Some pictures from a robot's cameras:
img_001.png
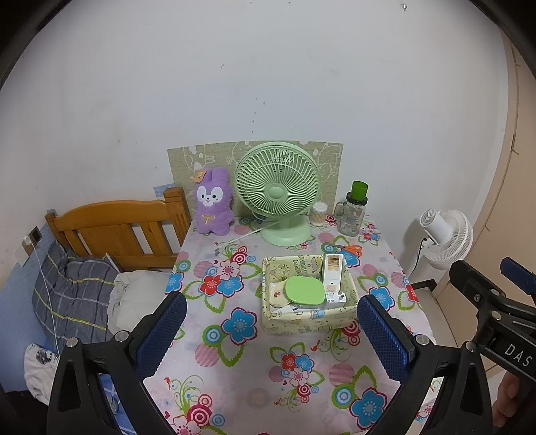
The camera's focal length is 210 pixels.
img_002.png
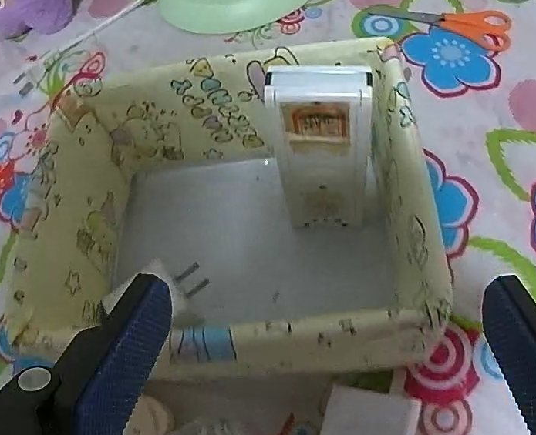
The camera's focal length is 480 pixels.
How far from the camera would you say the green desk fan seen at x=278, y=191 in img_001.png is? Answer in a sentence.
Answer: The distance from the camera to the green desk fan seen at x=278, y=191 in img_001.png is 47.8 cm.
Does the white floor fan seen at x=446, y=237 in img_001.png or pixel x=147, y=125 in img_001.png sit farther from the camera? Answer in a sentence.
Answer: Checking the white floor fan seen at x=446, y=237 in img_001.png against pixel x=147, y=125 in img_001.png, the farther from the camera turns out to be the white floor fan seen at x=446, y=237 in img_001.png.
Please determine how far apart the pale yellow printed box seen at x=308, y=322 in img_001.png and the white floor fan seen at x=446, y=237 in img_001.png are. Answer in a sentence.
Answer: In the real scene, the pale yellow printed box seen at x=308, y=322 in img_001.png and the white floor fan seen at x=446, y=237 in img_001.png are separated by 75.2 cm, point to point.
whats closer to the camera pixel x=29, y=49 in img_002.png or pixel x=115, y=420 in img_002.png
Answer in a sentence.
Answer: Between pixel x=29, y=49 in img_002.png and pixel x=115, y=420 in img_002.png, the one that comes first in depth is pixel x=115, y=420 in img_002.png.
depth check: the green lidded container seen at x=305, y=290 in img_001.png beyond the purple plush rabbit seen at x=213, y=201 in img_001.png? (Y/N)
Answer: N.
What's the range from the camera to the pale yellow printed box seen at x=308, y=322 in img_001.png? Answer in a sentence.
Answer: The z-distance from the camera to the pale yellow printed box seen at x=308, y=322 in img_001.png is 37.7 cm.
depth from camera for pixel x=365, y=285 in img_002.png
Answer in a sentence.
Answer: Measured from the camera, pixel x=365, y=285 in img_002.png is 26.7 cm away.
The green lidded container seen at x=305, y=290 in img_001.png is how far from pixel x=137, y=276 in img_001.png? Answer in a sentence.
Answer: In the real scene, pixel x=137, y=276 in img_001.png and the green lidded container seen at x=305, y=290 in img_001.png are separated by 58.0 cm, point to point.
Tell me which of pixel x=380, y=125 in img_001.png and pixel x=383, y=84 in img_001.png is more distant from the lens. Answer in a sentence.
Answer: Seen from the camera, of pixel x=380, y=125 in img_001.png and pixel x=383, y=84 in img_001.png the further one is pixel x=380, y=125 in img_001.png.
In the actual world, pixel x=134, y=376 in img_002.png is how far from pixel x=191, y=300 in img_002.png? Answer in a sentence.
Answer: A straight line from pixel x=134, y=376 in img_002.png to pixel x=191, y=300 in img_002.png would be 18.5 cm long.
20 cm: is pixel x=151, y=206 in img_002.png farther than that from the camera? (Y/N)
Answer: Y.
